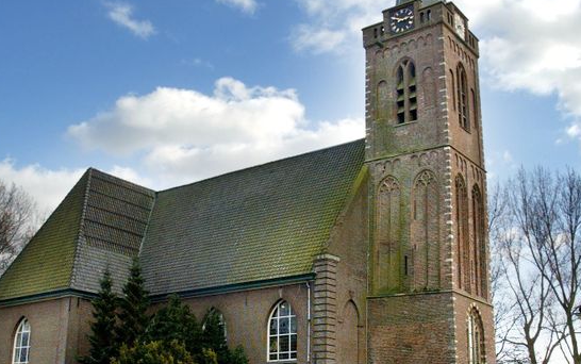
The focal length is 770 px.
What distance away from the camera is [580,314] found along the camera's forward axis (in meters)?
13.4

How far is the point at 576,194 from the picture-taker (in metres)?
41.1

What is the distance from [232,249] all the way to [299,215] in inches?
141

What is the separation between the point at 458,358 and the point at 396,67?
13.3m

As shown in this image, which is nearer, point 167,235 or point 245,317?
point 245,317

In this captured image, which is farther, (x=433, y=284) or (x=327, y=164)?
(x=327, y=164)

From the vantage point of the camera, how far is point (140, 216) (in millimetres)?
41798

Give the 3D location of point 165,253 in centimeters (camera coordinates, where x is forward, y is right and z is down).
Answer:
(3832, -620, 355)

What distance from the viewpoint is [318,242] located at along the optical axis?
3149 cm

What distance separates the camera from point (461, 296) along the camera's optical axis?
30.7 metres

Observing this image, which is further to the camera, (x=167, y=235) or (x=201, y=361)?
(x=167, y=235)

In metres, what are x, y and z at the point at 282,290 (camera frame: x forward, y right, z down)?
(31.31, -0.33, 4.35)

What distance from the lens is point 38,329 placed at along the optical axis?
35.6m

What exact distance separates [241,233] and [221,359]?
6.80 m

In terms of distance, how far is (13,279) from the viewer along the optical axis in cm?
3843

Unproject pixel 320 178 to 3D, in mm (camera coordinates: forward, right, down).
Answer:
(35606, 1390, -176)

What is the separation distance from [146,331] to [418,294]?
11.1 metres

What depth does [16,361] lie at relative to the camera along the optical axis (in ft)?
120

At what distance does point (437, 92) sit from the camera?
33249 millimetres

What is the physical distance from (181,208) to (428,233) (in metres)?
14.6

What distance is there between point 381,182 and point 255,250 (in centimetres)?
623
